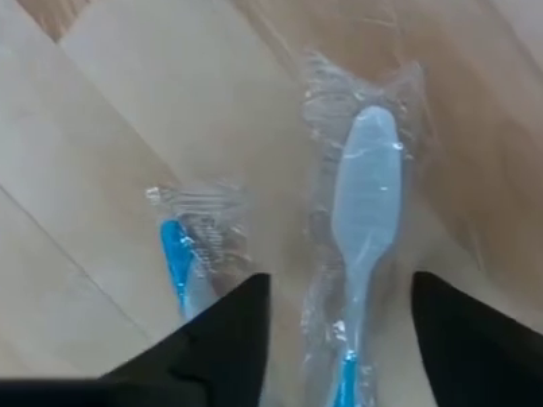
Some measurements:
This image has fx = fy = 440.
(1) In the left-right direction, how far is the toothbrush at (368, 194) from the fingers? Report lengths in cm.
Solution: 0.4 right
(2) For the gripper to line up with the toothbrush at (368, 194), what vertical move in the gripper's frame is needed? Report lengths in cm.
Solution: 2.7 up
